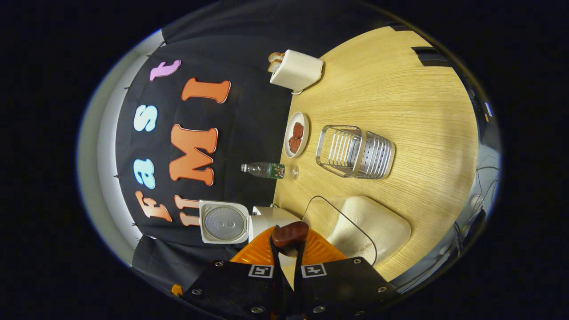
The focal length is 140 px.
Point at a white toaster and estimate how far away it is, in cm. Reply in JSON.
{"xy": [297, 70], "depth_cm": 36.2}
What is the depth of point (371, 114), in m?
0.238
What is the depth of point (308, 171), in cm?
49.3
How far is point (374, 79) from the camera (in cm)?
20.9
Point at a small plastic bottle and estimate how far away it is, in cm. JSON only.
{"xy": [263, 170], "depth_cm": 50.1}
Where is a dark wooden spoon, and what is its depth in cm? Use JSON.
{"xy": [290, 234], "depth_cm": 10.3}
